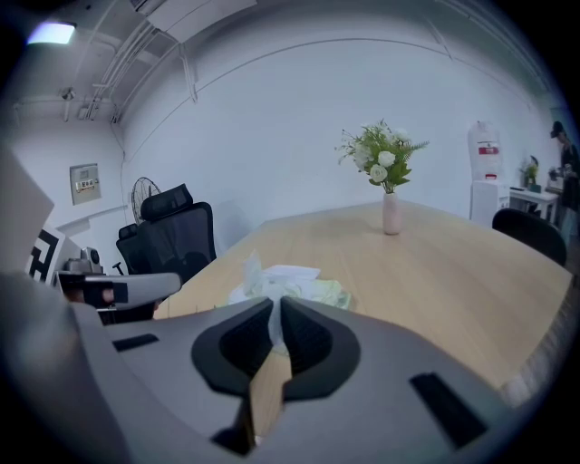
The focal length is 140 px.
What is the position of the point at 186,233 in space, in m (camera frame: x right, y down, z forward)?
(-0.587, 0.015, 0.719)

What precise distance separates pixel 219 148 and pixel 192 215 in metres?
0.62

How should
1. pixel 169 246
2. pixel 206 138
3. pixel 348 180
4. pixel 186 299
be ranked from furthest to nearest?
pixel 206 138 → pixel 348 180 → pixel 169 246 → pixel 186 299

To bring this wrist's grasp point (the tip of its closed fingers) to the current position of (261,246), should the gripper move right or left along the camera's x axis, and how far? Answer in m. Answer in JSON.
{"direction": "left", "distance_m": 0.083}

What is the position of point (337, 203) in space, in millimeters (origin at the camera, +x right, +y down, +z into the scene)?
(363, -187, 888)

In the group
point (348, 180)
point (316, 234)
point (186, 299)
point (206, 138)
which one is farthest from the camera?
point (206, 138)

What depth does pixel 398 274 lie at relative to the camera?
0.683 feet

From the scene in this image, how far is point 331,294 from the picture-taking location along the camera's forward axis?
152 millimetres

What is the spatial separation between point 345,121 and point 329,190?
48.2 cm

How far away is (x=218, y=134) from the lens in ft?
3.00

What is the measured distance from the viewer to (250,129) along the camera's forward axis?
85.7 cm

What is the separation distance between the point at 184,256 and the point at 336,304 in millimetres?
868

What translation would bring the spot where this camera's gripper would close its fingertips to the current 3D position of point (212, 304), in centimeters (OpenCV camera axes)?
(-14.4, 10.2, 14.3)

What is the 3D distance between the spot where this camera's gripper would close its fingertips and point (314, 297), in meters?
0.06

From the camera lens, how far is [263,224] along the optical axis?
0.94 metres

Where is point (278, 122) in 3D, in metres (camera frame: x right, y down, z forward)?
(-0.039, -0.751, 0.804)

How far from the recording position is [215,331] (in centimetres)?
5.5

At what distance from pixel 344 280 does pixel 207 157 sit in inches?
51.00

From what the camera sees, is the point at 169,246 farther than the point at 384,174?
Yes

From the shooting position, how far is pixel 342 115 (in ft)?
2.29

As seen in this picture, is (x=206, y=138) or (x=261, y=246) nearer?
(x=261, y=246)

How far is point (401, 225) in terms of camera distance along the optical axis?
39.1 centimetres

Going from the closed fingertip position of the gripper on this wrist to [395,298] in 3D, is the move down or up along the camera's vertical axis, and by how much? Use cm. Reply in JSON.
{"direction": "down", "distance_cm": 5.2}

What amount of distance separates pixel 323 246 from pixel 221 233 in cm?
105.5

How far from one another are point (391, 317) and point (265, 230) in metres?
0.67

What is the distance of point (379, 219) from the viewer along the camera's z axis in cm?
49.8

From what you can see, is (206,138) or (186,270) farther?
(206,138)
